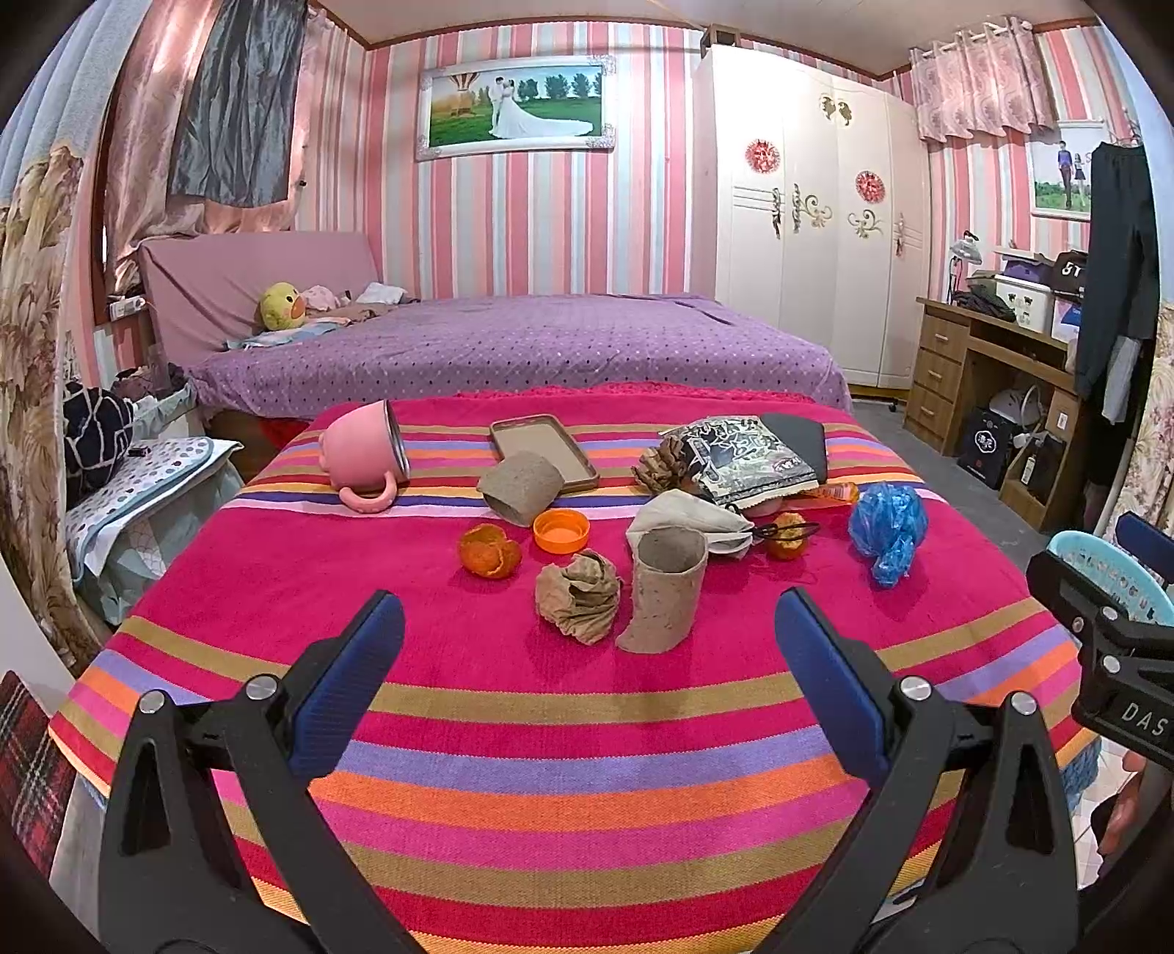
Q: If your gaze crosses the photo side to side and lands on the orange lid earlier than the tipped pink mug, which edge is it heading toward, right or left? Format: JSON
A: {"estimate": "left"}
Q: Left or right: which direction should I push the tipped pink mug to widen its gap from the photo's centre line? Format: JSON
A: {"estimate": "left"}
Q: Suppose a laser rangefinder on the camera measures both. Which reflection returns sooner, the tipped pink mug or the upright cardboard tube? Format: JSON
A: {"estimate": "the upright cardboard tube"}
